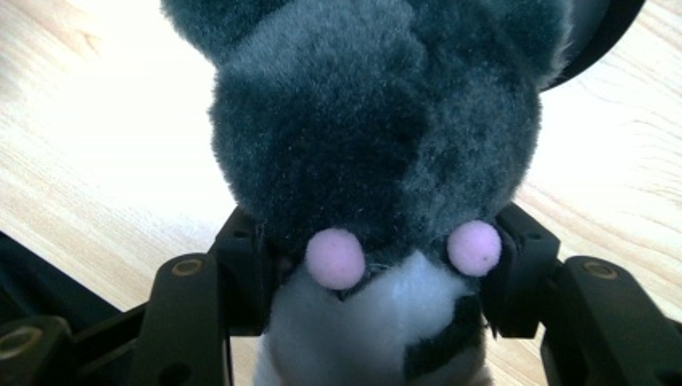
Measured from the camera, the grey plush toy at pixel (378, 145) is 6.4 centimeters away.
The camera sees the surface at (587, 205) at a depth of 21.8 centimeters.
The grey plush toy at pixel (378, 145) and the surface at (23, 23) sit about 26.8 centimeters from each other.
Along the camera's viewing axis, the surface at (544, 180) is 21.7 centimeters out.
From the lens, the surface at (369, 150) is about 6.4 centimeters away.
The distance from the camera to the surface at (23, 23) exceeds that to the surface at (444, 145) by 14.9 centimeters.
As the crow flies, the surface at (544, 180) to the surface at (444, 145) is 18.6 centimeters.
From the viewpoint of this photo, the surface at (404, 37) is 6.1 centimeters away.
